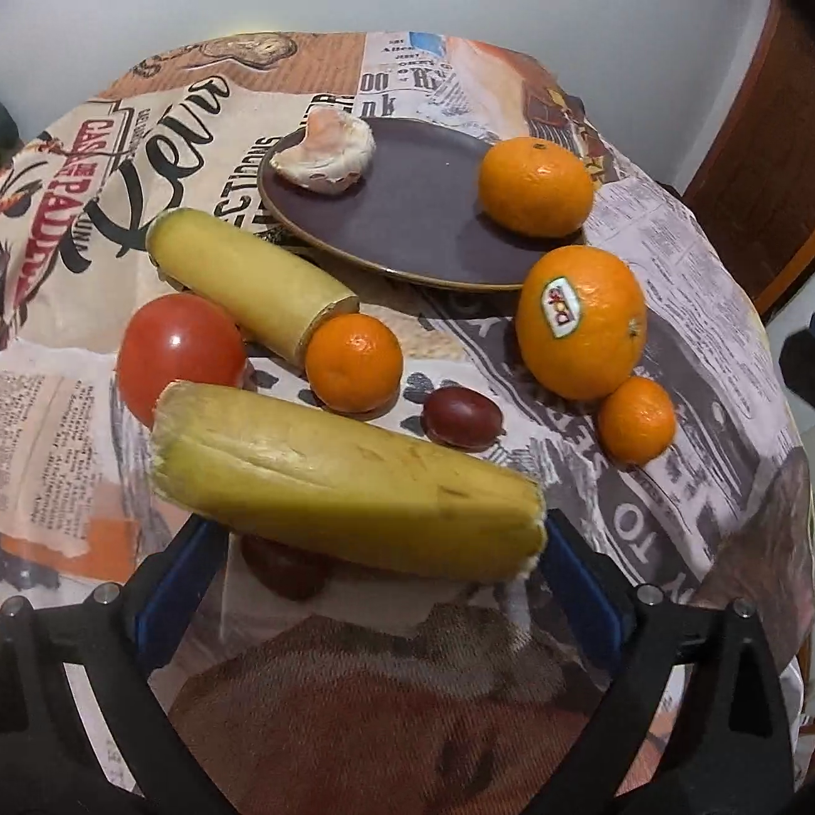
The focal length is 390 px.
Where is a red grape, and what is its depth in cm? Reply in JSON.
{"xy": [460, 417], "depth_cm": 12.7}
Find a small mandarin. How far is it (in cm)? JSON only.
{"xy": [353, 360], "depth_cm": 12.4}
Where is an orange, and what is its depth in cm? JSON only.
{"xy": [535, 185], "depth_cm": 15.9}
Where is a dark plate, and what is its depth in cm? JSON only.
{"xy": [416, 232], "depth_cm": 18.6}
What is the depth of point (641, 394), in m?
0.13
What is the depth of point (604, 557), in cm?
7.9
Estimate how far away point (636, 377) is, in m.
0.14
